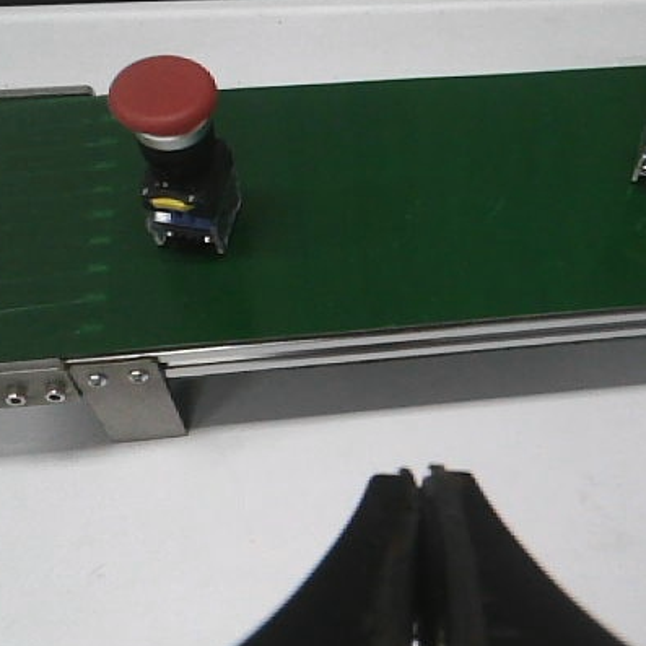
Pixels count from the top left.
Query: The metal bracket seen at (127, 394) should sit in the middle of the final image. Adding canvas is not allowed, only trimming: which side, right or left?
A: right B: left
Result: A
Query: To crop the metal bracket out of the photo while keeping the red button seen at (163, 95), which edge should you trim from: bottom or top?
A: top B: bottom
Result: B
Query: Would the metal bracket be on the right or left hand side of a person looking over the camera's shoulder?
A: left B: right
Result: A
